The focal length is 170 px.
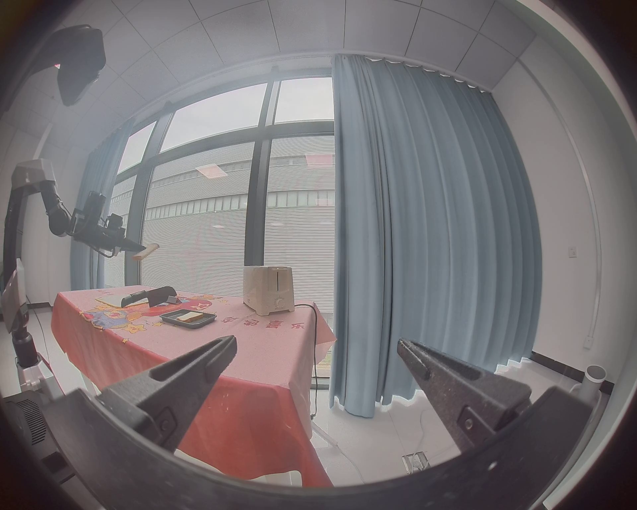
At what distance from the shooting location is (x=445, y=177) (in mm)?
914

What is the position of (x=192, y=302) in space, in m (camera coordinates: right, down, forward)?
(-0.512, 0.196, 0.613)

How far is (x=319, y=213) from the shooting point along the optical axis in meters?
1.144

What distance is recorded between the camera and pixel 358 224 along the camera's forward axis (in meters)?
0.874

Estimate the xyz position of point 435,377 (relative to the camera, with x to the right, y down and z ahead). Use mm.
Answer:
(57, 58, 62)

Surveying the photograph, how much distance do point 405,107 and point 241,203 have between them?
143.7cm

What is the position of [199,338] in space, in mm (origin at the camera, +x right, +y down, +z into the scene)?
(-268, 190, 330)

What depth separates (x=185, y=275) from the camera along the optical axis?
4.091 feet

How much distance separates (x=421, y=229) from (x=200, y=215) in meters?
1.619

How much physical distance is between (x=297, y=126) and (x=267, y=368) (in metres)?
1.515

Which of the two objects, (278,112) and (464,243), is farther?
(278,112)

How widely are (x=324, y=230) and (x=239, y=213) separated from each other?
0.652 meters

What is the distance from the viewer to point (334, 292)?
3.105 ft

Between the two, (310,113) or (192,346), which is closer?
(192,346)

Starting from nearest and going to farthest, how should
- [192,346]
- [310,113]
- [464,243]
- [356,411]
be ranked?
[192,346], [356,411], [464,243], [310,113]

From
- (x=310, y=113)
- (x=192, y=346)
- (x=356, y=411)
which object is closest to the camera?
(x=192, y=346)

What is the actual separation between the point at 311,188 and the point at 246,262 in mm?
670

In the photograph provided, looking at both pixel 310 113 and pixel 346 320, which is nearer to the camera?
pixel 346 320

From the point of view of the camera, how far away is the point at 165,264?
1276mm

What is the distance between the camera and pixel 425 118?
3.080 ft

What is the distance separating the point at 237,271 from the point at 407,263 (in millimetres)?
1139

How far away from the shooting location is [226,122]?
1.263m

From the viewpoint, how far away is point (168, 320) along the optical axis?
0.377 metres
